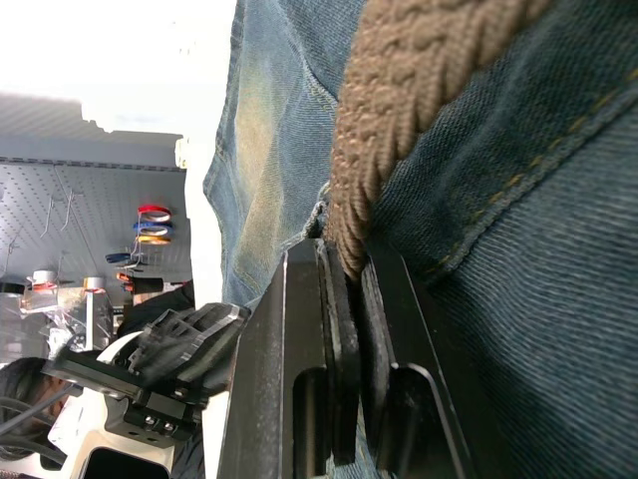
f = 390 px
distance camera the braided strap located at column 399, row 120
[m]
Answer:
That's 0.064 m.
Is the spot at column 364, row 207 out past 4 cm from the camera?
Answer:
yes
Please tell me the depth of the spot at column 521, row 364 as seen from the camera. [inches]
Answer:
Somewhere near 2.9 in.
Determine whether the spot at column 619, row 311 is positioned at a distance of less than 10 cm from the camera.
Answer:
yes
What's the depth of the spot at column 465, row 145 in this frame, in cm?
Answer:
8.2 cm.
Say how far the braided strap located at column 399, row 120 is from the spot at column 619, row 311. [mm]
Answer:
roughly 46 mm
